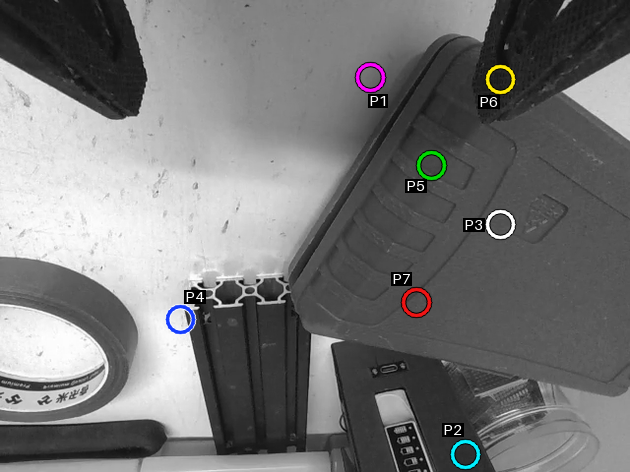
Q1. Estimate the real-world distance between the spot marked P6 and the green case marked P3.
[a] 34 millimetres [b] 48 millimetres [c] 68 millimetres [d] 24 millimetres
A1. c

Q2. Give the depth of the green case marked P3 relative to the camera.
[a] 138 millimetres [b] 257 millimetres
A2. a

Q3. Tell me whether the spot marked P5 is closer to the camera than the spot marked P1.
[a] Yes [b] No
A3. a

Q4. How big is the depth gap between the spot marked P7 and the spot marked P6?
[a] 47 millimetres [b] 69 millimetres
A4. b

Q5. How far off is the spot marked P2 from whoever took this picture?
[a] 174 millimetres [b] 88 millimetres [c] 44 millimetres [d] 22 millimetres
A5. a

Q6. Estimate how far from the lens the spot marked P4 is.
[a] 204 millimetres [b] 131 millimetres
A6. a

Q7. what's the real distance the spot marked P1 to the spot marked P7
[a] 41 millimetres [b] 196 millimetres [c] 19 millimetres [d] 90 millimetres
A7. d

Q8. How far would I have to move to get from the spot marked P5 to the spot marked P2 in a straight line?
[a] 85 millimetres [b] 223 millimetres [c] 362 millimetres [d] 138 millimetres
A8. d

